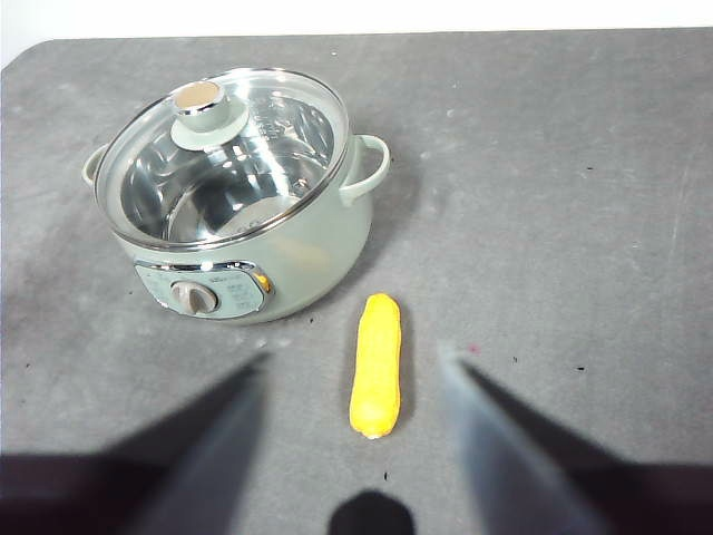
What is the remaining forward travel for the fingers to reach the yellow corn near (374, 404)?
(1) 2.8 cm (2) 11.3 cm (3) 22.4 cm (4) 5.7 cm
3

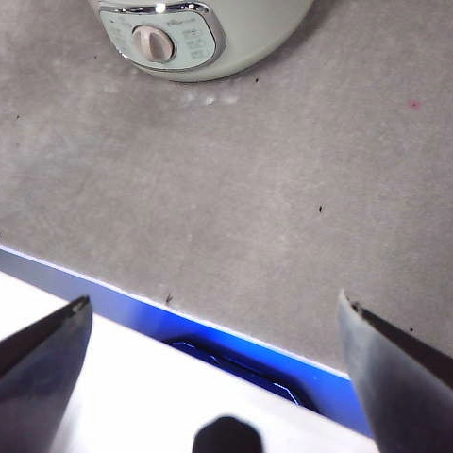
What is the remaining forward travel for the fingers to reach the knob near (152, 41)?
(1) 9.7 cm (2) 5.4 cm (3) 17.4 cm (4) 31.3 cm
4

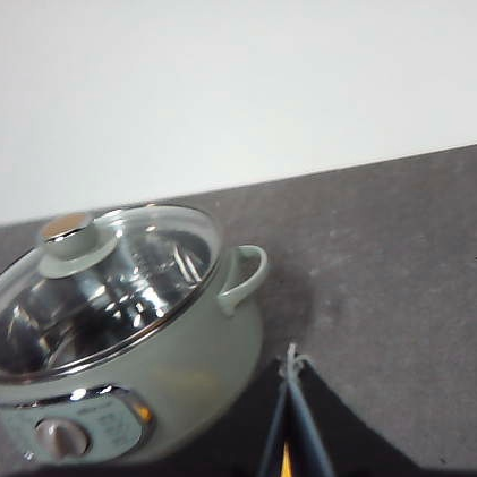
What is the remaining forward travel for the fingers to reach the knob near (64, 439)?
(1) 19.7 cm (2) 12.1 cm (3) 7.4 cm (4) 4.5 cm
1

